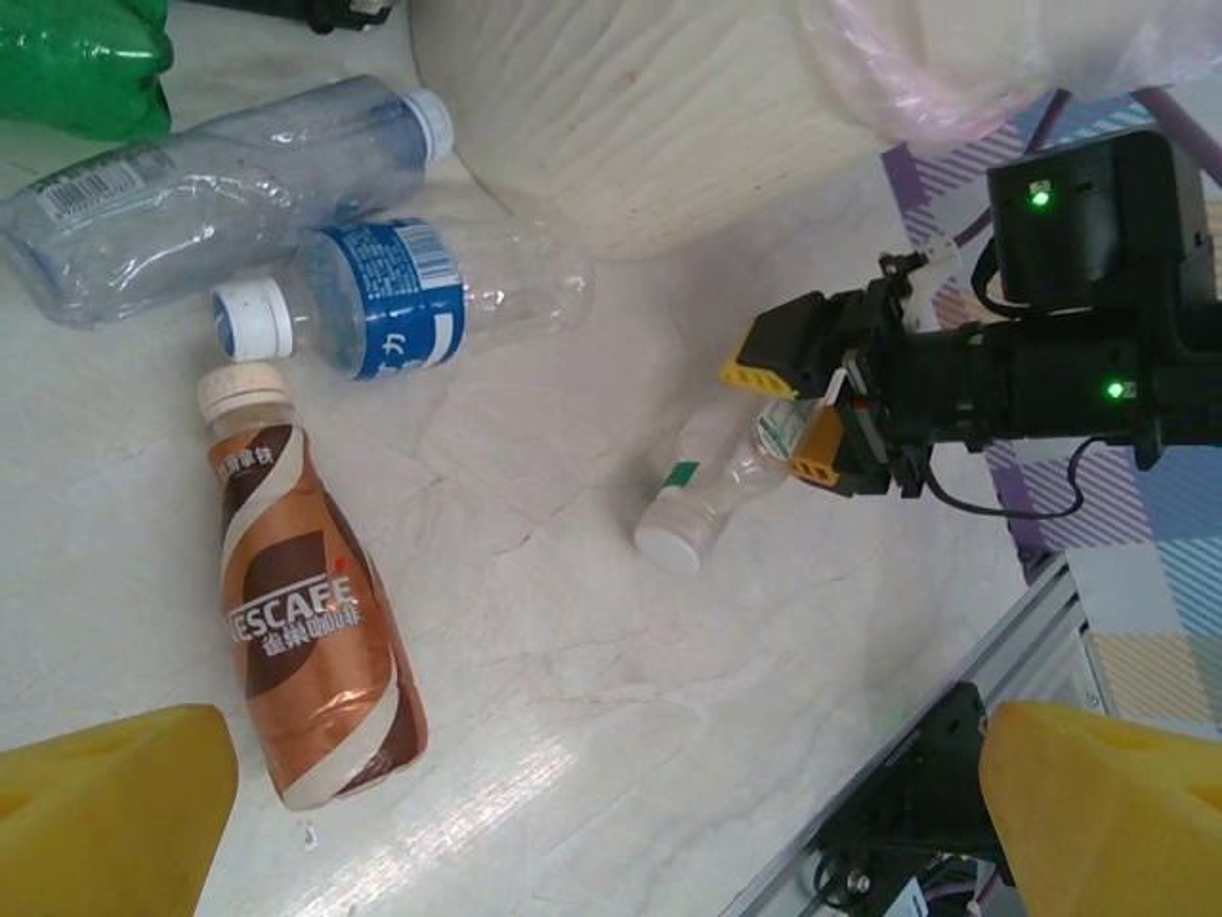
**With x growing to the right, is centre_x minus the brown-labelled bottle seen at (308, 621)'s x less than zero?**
no

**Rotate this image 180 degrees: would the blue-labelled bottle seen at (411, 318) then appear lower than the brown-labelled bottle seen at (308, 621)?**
yes

